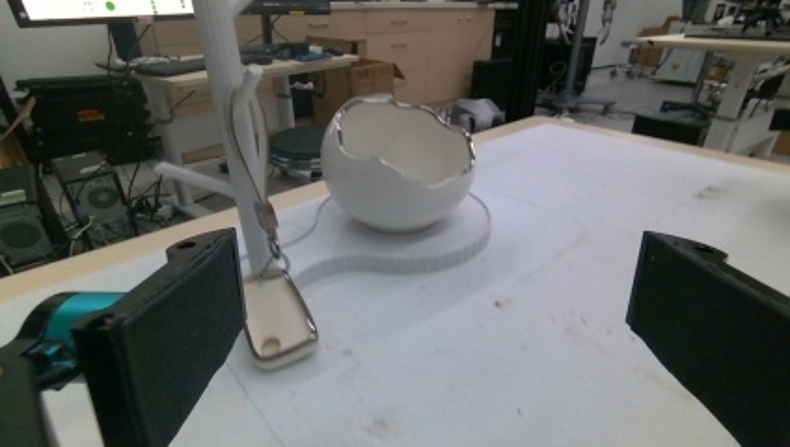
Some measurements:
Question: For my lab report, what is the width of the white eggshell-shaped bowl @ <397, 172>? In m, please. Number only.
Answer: 0.125

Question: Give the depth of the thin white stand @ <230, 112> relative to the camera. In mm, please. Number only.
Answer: 244

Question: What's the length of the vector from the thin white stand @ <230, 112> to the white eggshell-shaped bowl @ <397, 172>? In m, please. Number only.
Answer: 0.120

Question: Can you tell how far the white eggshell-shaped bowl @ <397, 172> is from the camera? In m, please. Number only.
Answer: 0.301

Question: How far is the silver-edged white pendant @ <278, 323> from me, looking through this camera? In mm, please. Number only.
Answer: 269

